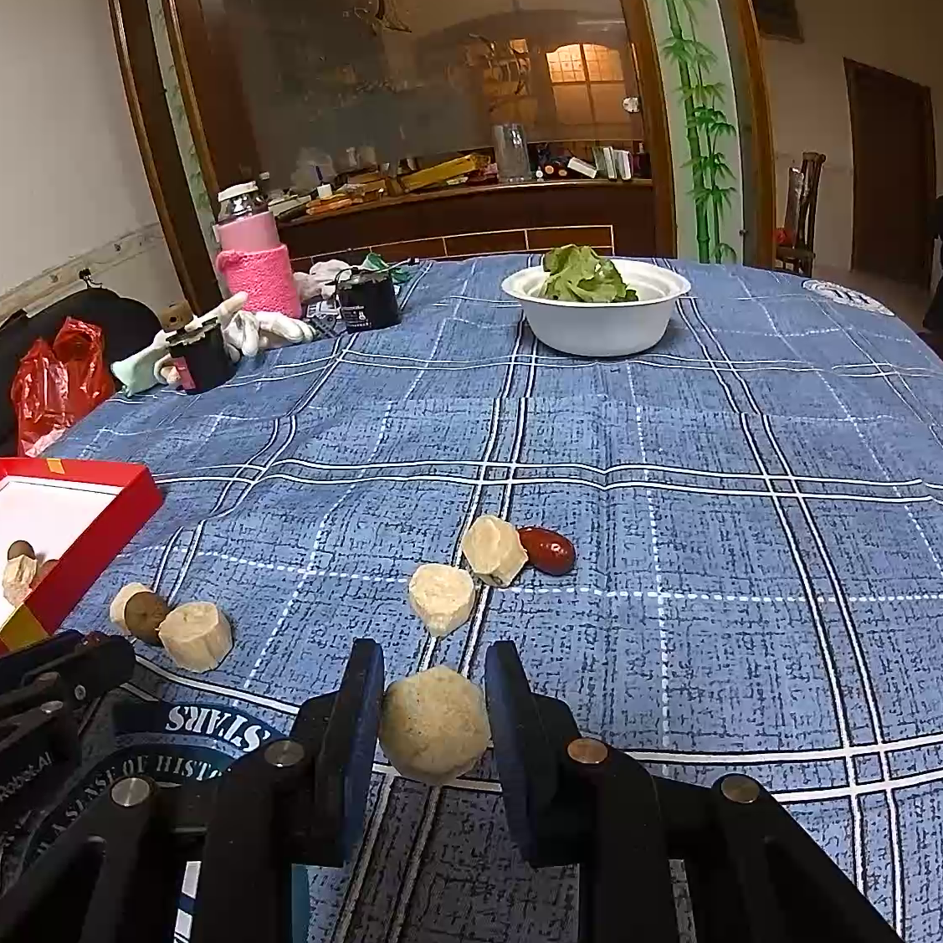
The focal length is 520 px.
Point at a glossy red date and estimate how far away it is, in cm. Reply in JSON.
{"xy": [547, 550], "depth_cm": 20.3}
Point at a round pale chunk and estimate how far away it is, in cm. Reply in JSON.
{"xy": [434, 735], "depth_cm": 11.7}
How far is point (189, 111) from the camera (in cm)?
105.3
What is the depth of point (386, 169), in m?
1.185
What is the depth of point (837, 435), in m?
0.247
